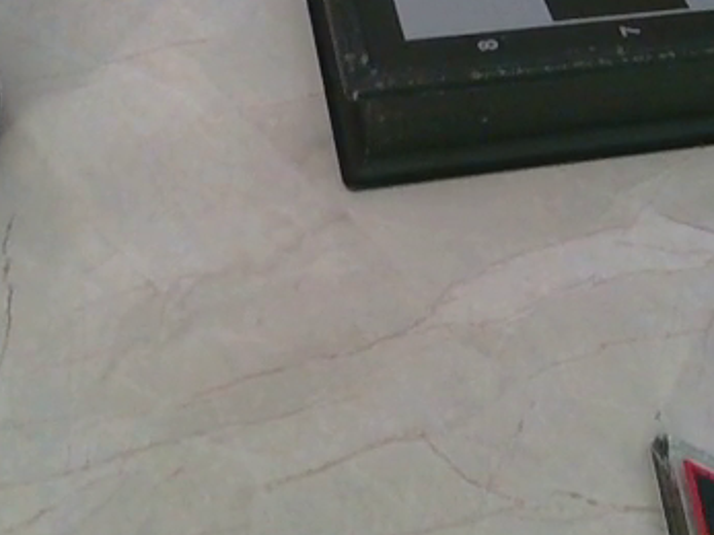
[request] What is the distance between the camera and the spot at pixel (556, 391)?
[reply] approximately 20.4 centimeters
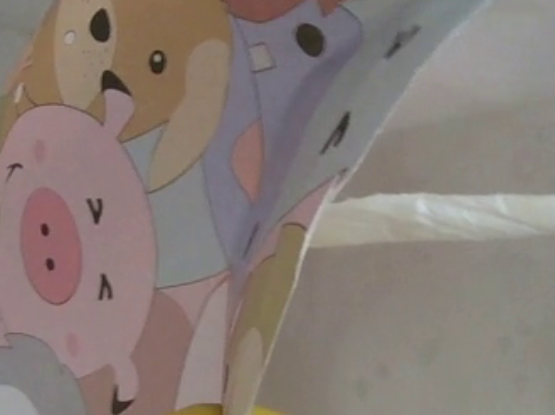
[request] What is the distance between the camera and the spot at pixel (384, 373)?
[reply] approximately 37.9 centimeters
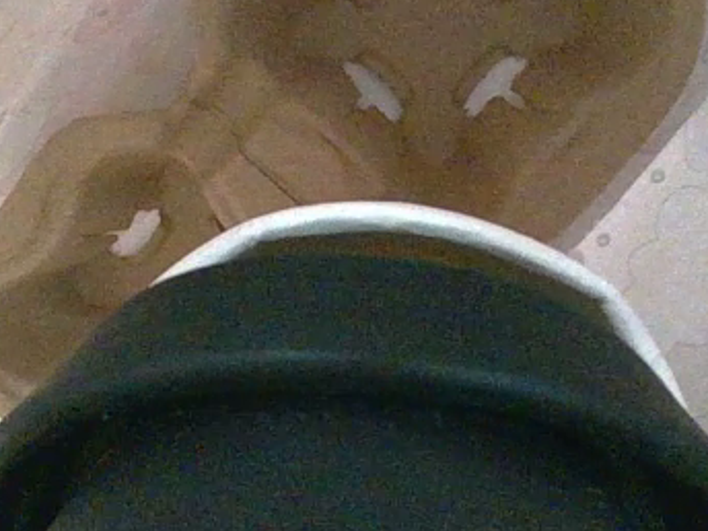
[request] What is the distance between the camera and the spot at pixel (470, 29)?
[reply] approximately 23.0 centimeters
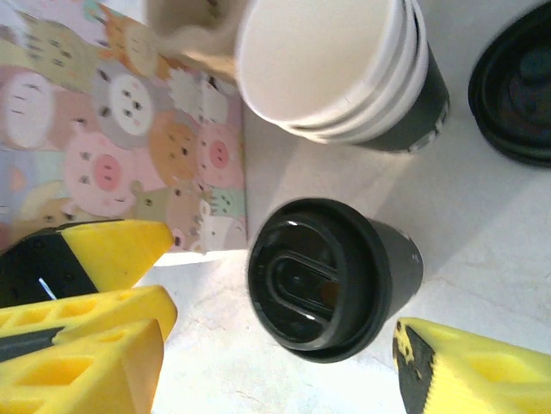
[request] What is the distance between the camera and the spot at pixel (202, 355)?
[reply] approximately 40.6 centimeters
